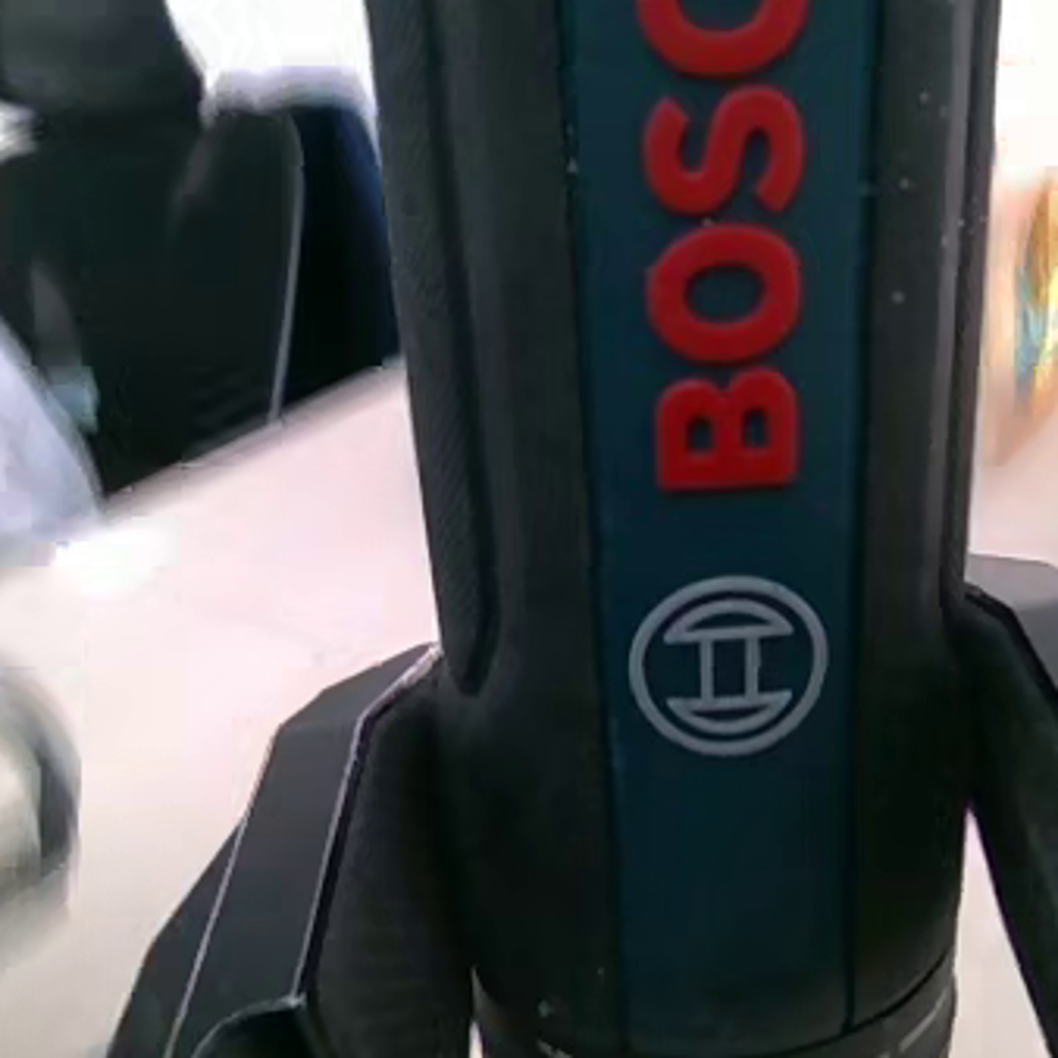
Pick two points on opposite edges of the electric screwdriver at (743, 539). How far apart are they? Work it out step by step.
Actual size ≈ 3.2 cm
Opposite edges: (430, 539), (962, 539)
Apparent size = 962 − 430 = 532 px
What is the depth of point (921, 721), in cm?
7.5
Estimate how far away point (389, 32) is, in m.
0.063
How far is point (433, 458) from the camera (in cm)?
7.2
